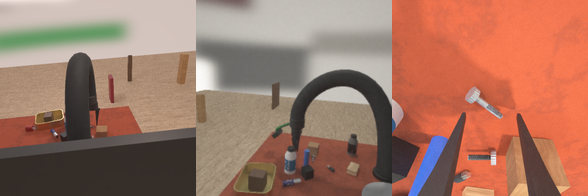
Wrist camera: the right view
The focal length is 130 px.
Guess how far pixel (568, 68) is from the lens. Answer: 10.4 cm
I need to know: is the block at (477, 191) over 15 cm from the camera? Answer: Yep
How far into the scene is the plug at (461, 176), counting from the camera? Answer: 23.4 cm
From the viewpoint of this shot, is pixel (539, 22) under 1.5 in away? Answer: Nope
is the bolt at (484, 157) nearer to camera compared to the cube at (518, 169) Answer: Nope
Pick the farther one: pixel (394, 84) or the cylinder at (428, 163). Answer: The cylinder at (428, 163)
